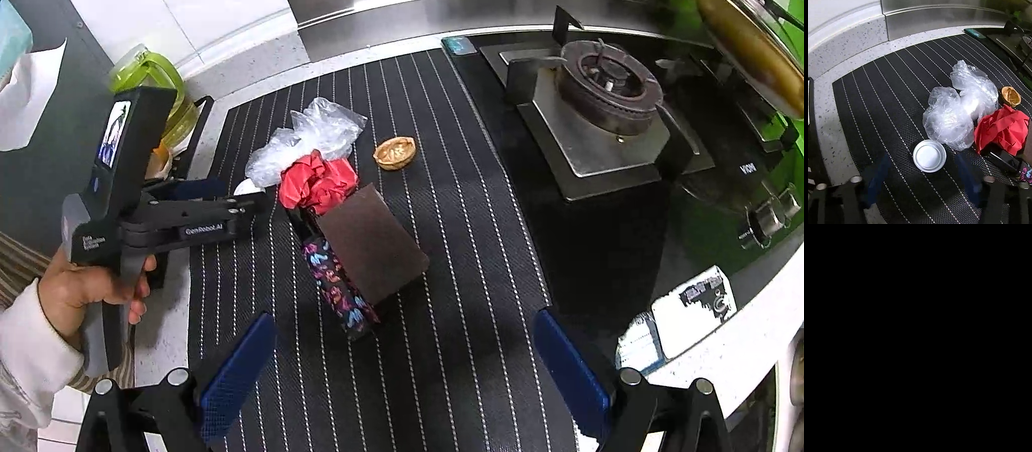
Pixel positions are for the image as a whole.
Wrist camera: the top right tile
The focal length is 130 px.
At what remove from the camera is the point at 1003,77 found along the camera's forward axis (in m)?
0.19

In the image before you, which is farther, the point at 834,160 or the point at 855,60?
the point at 855,60

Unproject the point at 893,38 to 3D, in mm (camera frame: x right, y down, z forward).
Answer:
(-53, -150, 225)

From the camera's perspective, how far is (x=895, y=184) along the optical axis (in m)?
0.11

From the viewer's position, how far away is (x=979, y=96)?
0.13 m

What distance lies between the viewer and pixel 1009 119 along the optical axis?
0.10 m

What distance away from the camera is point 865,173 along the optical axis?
7.9 cm

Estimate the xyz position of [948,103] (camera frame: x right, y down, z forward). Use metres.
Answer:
(0.027, -0.008, 0.118)

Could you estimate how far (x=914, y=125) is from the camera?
144mm

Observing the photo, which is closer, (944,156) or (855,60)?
(944,156)

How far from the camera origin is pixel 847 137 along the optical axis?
135mm

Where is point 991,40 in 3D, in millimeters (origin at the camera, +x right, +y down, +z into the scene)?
(169, -177, 241)

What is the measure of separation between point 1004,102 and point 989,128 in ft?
0.25

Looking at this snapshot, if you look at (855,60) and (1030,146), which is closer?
(1030,146)

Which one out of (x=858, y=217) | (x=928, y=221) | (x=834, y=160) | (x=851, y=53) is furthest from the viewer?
(x=851, y=53)

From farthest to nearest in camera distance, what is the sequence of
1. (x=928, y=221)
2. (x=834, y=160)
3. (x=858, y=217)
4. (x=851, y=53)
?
(x=851, y=53) → (x=834, y=160) → (x=928, y=221) → (x=858, y=217)

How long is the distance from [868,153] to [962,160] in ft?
0.32

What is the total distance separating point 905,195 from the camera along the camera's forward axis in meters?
0.11

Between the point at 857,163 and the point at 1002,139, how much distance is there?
0.487 feet

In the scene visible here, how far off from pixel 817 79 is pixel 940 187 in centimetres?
26.9

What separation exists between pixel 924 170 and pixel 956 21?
33.5 centimetres

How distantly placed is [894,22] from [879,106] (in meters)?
0.17

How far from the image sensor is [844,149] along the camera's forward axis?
128 millimetres
